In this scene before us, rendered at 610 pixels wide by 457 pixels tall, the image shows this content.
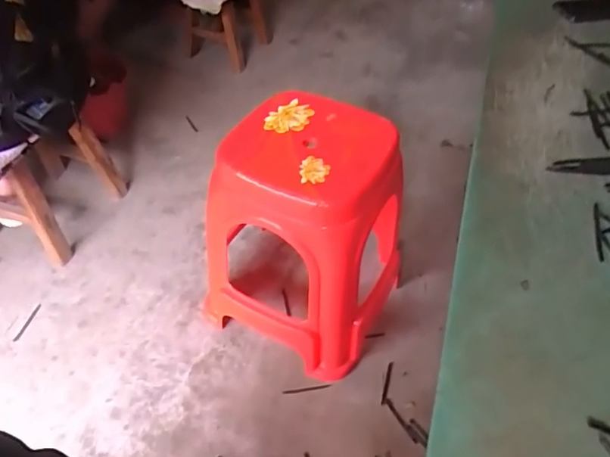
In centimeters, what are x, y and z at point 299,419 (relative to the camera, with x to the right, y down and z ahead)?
(-1.2, 39.5, 104.6)

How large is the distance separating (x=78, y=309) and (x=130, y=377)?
10.28 inches

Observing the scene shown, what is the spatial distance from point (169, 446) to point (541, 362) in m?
0.804

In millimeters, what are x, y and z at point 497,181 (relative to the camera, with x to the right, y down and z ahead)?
(242, -59, 636)

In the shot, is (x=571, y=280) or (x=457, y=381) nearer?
(x=457, y=381)

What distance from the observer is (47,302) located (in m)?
1.257

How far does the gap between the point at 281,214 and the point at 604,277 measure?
490 mm

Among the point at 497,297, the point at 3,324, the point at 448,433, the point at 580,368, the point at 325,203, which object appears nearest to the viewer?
the point at 448,433

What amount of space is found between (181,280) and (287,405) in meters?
0.430

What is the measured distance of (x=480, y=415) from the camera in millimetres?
457

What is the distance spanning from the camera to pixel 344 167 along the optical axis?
852mm

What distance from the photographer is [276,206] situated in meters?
0.863

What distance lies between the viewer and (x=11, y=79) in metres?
0.966

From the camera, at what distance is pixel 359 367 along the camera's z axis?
111.8 cm

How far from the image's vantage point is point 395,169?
883 millimetres

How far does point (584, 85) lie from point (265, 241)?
0.803 metres

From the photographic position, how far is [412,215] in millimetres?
1456

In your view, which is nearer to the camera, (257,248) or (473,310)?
(473,310)

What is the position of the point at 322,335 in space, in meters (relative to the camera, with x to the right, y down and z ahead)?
(0.037, 0.220, 1.038)

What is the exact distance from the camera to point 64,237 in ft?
4.277

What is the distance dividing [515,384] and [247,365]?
0.723m

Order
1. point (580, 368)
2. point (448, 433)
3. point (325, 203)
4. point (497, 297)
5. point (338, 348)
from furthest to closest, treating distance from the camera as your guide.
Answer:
1. point (338, 348)
2. point (325, 203)
3. point (497, 297)
4. point (580, 368)
5. point (448, 433)

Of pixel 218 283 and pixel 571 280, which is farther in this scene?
pixel 218 283
